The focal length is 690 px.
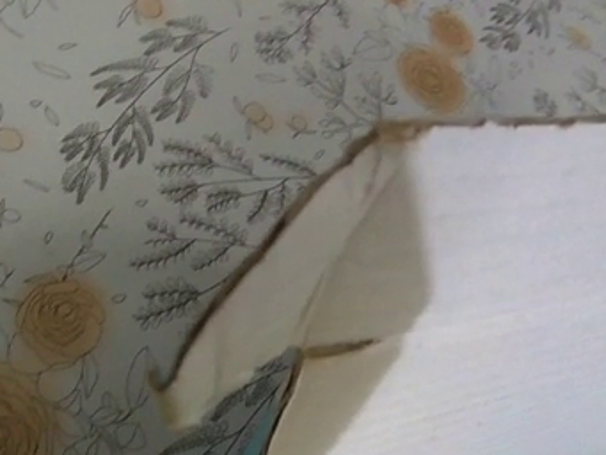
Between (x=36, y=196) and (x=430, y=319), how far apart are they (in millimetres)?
180

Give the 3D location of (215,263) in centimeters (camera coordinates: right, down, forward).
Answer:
(-3.1, 1.3, 24.6)

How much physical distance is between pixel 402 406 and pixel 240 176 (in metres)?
0.185

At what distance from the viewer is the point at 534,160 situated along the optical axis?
0.208ft

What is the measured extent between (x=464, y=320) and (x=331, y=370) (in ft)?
0.056

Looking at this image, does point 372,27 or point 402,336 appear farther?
point 372,27

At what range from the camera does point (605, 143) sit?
0.067 m

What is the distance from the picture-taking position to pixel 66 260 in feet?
0.718

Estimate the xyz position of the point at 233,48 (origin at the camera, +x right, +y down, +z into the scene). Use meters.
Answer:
(-0.030, -0.074, 0.298)

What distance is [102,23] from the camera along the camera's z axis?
0.270 meters

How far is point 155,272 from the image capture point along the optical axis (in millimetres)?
232

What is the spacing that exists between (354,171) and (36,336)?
0.175 meters

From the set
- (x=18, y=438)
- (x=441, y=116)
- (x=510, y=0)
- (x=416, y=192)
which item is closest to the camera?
(x=416, y=192)

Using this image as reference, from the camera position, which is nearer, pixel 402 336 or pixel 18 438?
pixel 402 336

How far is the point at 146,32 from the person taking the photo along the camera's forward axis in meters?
0.279

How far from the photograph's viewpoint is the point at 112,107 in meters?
0.255

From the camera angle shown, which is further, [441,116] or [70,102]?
[441,116]

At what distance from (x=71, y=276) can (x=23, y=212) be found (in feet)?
0.086

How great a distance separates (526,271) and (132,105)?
0.681 ft

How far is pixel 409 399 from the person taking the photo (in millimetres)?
92

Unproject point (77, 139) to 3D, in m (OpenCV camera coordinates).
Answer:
(-0.079, -0.031, 0.242)

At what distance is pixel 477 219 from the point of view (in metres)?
0.066

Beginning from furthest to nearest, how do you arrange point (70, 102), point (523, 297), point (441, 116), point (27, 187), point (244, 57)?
1. point (441, 116)
2. point (244, 57)
3. point (70, 102)
4. point (27, 187)
5. point (523, 297)
